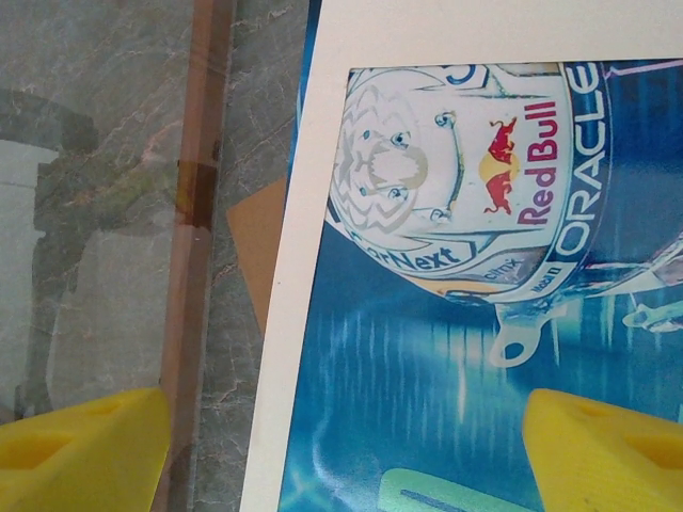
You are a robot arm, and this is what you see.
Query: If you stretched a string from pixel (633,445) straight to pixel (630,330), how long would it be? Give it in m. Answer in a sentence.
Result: The estimated distance from pixel (630,330) to pixel (633,445) is 0.104 metres.
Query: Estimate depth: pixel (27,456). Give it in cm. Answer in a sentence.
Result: Pixel (27,456) lies at roughly 7.1 centimetres from the camera.
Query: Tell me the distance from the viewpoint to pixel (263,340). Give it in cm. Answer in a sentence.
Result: Pixel (263,340) lies at roughly 23.5 centimetres from the camera.
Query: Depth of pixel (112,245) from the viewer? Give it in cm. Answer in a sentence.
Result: The range from the camera to pixel (112,245) is 29.5 centimetres.
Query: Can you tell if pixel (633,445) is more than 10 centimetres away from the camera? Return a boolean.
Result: false
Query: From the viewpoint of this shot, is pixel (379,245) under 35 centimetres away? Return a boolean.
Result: true
